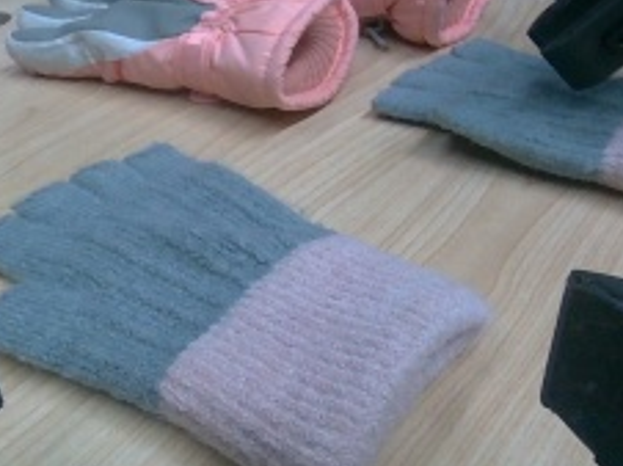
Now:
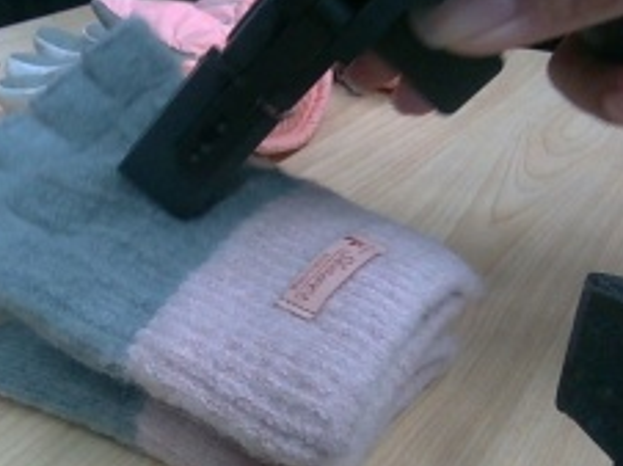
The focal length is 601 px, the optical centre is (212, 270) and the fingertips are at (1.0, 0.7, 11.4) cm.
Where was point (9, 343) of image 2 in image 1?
[28, 307]
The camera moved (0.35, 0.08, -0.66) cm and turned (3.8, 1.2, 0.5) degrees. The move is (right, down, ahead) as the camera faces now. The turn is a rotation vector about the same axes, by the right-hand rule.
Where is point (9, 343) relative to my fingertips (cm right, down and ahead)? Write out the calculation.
In image 1: (28, 307)
Lens distortion: small
Without the rotation = (28, 307) rotated by (-3.8, -1.2, -0.5) degrees = (13, 349)
Parallax in y = 349 - 343 = 6 px, too small to triangulate
Estimated depth ≈ 17.7 cm
Right of the camera = (x - centre x) · depth / focal length = (9 - 212) · 17.7 / 601 = -6.0 cm
Down from the camera = (y - centre y) · depth / focal length = (343 - 270) · 17.7 / 601 = 2.1 cm
From the fingertips = (right, down, depth) - fingertips = (-6.0, 2.1, 17.7) - (1.0, 0.7, 11.4) = (-7.0, 1.4, 6.3) cm
Between the fingers? no
